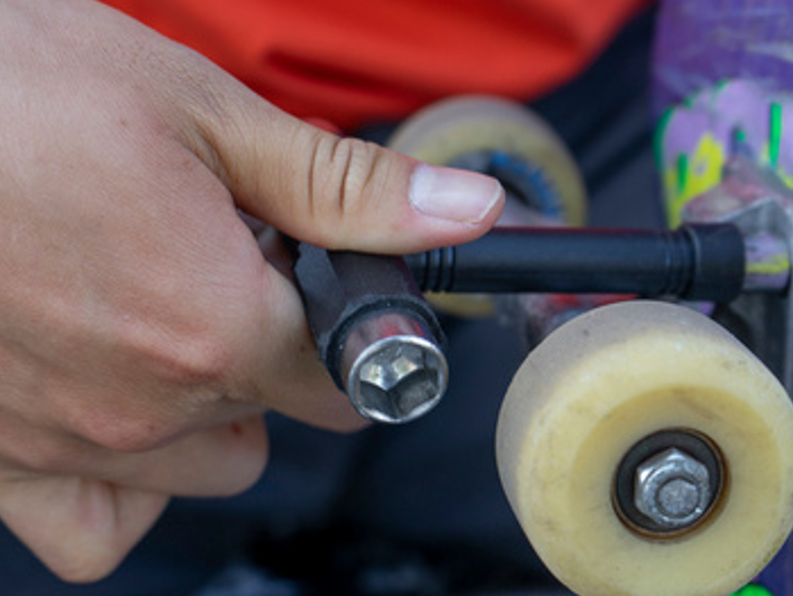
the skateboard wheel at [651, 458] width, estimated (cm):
5.1
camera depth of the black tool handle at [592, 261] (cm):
29.1
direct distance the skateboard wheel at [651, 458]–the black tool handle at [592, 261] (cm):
4.3
